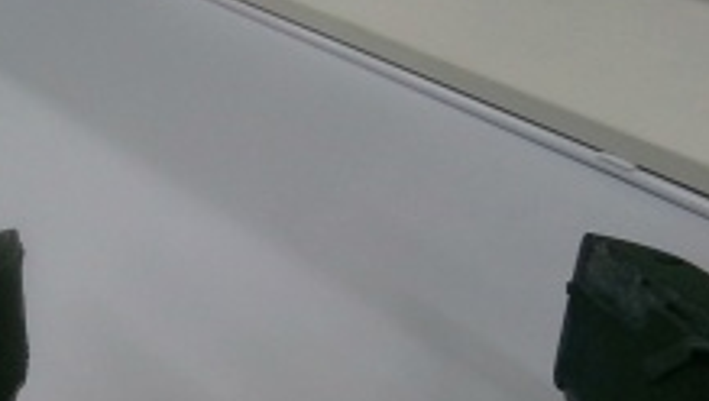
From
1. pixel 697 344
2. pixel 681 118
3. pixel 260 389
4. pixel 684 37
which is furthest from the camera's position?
pixel 684 37

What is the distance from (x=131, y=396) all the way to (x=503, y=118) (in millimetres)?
143

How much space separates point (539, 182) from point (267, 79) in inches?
3.89

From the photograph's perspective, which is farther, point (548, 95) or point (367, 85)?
point (367, 85)

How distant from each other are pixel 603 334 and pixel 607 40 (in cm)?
17.5

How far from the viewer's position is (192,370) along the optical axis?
0.559 feet

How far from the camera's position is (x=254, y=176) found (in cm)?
22.0

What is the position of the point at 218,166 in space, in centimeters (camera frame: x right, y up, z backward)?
(-4.4, 1.1, -22.2)

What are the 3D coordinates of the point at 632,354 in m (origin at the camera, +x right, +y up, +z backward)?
(0.031, -0.018, -0.087)

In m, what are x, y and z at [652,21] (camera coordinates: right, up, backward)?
(0.094, 0.058, -0.254)

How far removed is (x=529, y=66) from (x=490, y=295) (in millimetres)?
83

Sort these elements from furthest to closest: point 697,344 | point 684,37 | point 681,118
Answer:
point 684,37
point 681,118
point 697,344

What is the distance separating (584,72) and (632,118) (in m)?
0.023

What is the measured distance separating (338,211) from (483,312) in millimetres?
51

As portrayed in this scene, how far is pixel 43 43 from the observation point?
0.269 m

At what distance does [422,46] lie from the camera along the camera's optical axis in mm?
245

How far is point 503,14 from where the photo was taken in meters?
0.257

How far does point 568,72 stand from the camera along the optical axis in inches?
9.21

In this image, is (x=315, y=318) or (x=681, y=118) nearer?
(x=315, y=318)

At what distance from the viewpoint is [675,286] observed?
0.084 meters

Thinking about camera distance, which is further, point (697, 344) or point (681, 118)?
point (681, 118)

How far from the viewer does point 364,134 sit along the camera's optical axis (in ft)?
0.770

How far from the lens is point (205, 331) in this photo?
179 mm
